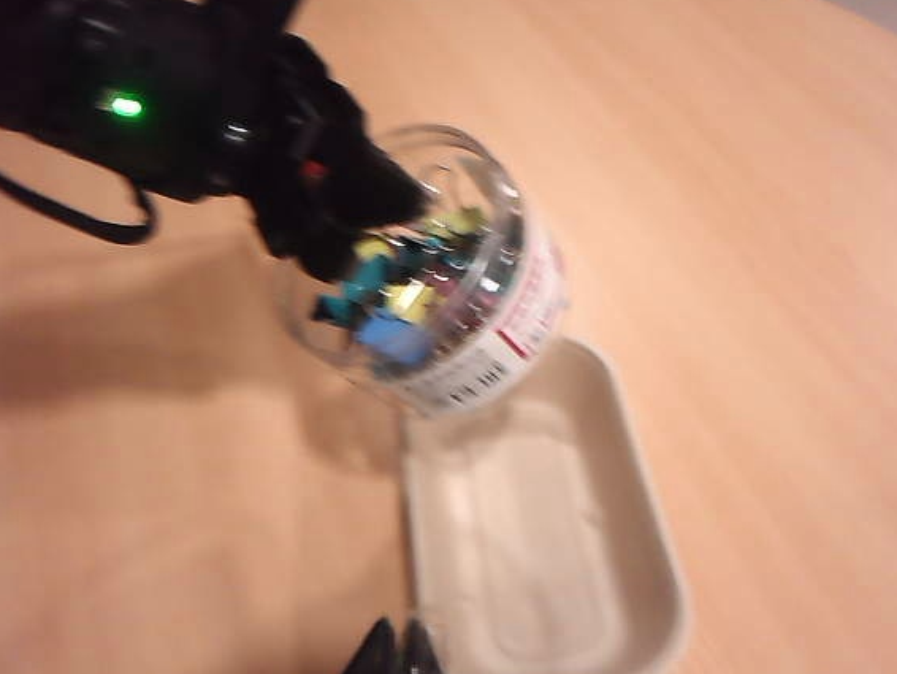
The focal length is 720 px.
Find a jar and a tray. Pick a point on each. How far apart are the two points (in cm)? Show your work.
Jar: pixel (441, 302), depth ≈ 26.6 cm
Tray: pixel (544, 547), depth ≈ 37.1 cm
Offset across the image ≈ 12.9 cm
Depth offset = 37.1 - 26.6 = 10.5 cm
Distance = √(offset across the image² + depth offset²) = √(12.9² + 10.5²) = 16.6 cm
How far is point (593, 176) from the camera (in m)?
0.532
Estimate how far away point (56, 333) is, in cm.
46.4
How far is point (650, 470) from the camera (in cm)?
39.4
